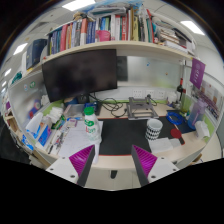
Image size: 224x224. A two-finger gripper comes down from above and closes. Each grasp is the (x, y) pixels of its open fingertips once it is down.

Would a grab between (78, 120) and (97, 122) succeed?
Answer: No

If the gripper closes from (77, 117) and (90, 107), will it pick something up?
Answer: No

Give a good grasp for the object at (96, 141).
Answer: [[81, 116], [99, 116]]

